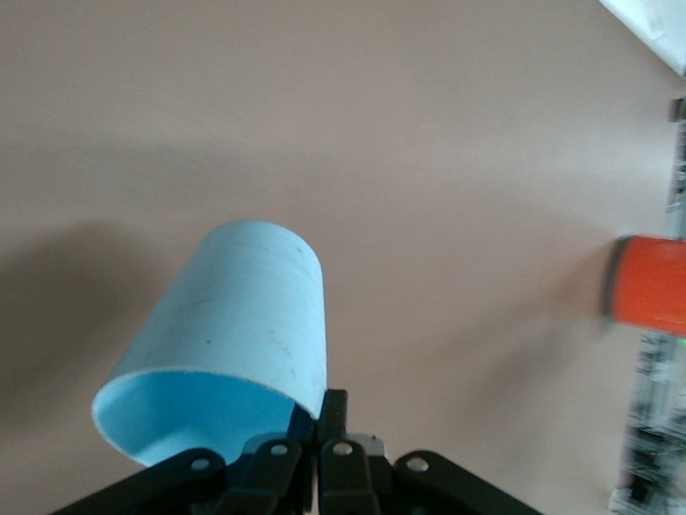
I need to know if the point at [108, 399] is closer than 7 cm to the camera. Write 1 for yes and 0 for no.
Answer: 0
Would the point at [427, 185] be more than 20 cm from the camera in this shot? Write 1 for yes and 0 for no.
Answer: 1
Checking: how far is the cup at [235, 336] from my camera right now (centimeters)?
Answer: approximately 13.1 cm
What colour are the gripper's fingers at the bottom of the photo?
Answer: The gripper's fingers are black.
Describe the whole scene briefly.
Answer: A robot's gripper at the bottom of the view is at the rim of a light blue cup, whose open end is tilted towards the camera. Behind it is a plain beige surface with soft shadows. At the right edge there is a blurry orange object with a dark end, along with some cluttered grey and black parts.
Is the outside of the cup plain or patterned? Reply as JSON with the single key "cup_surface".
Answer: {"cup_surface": "plain"}
